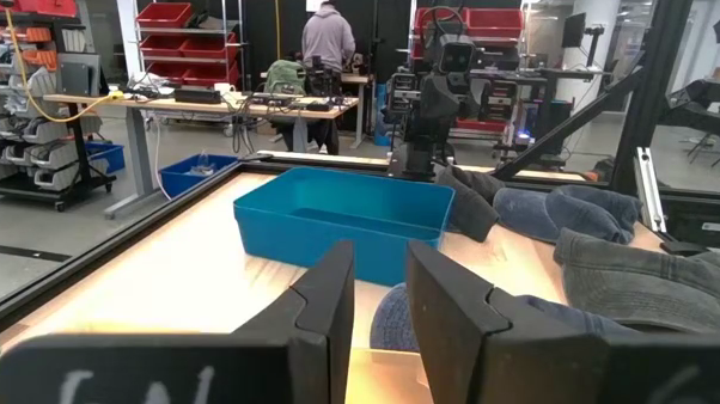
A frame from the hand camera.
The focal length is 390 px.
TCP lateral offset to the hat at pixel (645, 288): right: 10.8 inches
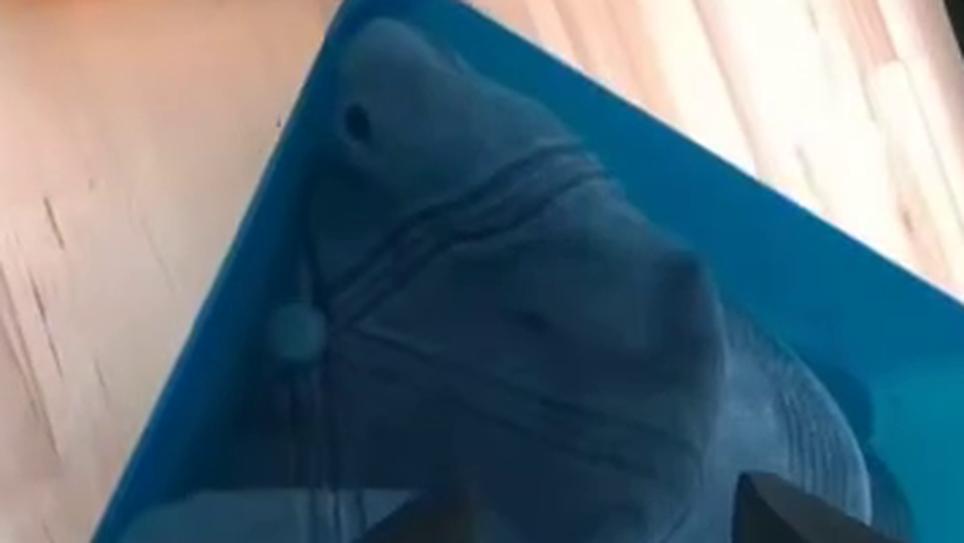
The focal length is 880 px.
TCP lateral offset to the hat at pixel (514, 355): left: 0.6 inches
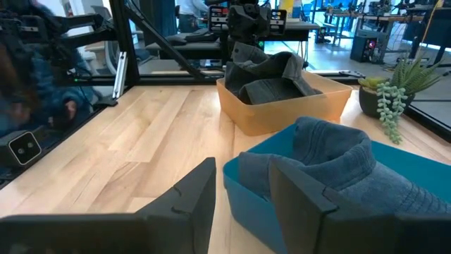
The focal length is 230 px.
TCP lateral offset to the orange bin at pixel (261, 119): right: 2.2 inches
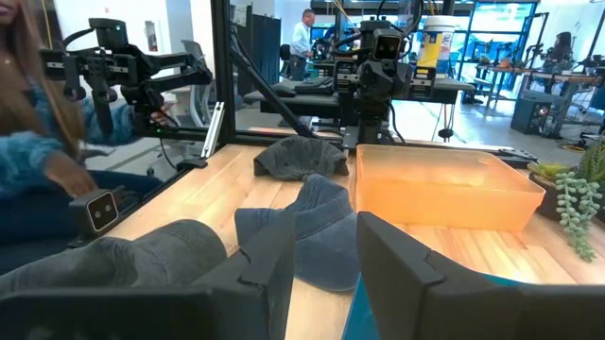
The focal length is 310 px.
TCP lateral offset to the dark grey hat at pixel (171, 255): left: 5.2 inches
